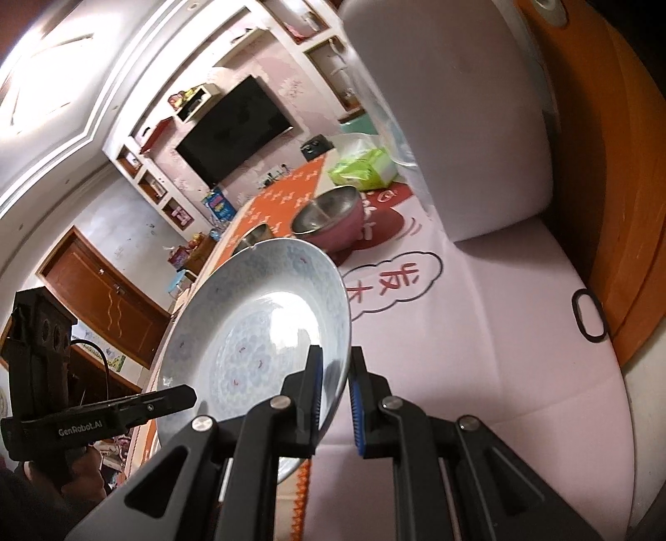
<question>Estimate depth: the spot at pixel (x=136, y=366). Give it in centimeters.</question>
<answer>Somewhere near 250.6 centimeters.</answer>
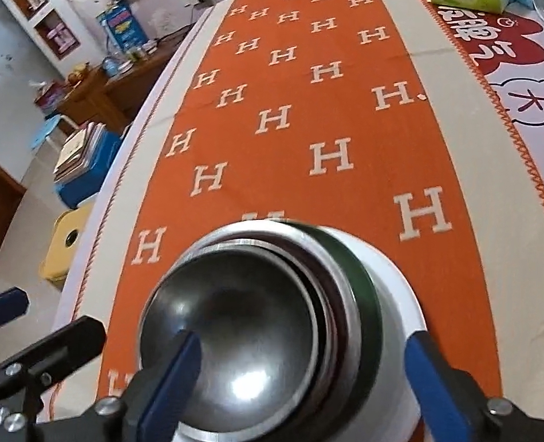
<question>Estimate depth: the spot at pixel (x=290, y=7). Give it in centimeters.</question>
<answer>Somewhere near 65.6 centimeters.</answer>
